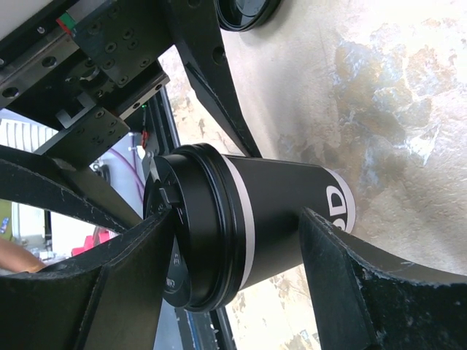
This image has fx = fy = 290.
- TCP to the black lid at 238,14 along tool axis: 8.4 inches
